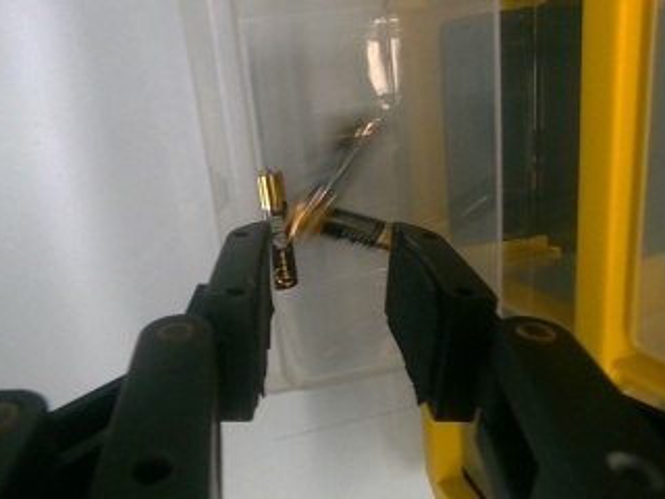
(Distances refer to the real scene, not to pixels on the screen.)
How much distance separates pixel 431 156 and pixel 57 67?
0.551ft

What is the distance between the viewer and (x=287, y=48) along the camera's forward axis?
0.20 m

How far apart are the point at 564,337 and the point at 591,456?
24mm

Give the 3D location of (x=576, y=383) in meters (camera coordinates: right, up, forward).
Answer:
(0.033, -0.018, 0.064)

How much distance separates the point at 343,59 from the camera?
211 millimetres

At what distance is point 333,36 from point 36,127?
0.451 ft

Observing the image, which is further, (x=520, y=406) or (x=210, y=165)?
(x=210, y=165)

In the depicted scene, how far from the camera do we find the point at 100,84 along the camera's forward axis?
0.19 meters

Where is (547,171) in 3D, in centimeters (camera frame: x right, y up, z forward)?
(10.0, 3.7, 22.0)

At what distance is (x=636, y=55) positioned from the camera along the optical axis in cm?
11.1

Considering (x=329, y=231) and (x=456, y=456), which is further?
(x=456, y=456)

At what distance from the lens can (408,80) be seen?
0.711 feet

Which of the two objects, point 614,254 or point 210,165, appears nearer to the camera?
point 614,254

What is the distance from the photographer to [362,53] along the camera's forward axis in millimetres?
213

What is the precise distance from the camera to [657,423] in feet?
0.23

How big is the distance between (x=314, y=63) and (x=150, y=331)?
0.17m

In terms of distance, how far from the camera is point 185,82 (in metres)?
0.20

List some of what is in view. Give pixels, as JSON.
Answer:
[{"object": "batteries", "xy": [277, 229]}]
